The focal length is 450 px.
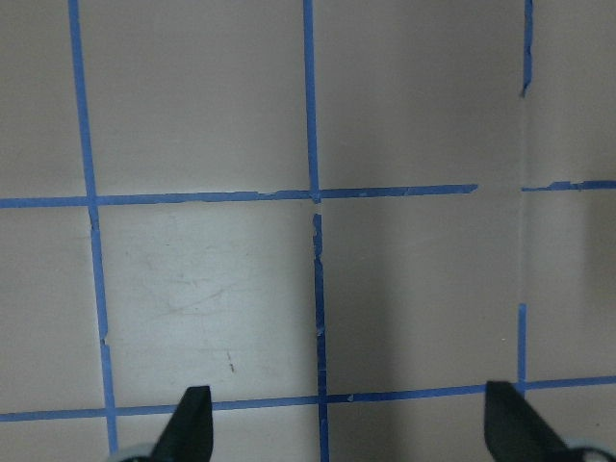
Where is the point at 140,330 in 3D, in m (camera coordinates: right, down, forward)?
(-0.190, 0.109, 0.498)

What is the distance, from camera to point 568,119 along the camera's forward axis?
1.669 ft

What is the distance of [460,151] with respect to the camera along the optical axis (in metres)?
0.50

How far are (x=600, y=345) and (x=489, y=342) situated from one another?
141 mm

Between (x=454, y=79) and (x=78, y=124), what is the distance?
0.41 m

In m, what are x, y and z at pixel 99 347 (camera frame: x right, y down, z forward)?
(-0.235, 0.128, 0.496)

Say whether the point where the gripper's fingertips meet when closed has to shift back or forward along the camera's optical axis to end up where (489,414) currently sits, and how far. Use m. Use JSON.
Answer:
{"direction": "back", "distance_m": 0.019}

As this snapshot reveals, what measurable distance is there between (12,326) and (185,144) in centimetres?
27.5

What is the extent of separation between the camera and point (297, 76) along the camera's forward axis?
48.1cm

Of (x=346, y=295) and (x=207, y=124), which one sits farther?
(x=346, y=295)

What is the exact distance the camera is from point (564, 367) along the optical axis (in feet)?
1.77

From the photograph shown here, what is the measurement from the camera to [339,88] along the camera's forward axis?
486 mm

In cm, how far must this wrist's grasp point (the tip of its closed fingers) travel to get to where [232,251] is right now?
35.2

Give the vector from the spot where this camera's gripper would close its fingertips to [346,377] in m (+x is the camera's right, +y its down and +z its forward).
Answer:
(0.029, 0.112, 0.361)

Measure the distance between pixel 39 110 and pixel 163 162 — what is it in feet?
0.45

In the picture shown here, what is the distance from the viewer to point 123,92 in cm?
47.0

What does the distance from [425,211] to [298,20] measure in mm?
250

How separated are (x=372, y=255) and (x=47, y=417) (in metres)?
0.41

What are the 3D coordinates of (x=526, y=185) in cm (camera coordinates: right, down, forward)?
(24.8, -5.5, 51.3)

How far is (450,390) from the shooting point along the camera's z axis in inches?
20.96

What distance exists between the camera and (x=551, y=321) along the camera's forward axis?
21.00 inches

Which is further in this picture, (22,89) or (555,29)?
(555,29)

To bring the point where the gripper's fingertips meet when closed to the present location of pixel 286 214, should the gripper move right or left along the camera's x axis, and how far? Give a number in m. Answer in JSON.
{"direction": "left", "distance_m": 0.039}

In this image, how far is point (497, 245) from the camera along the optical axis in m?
0.52
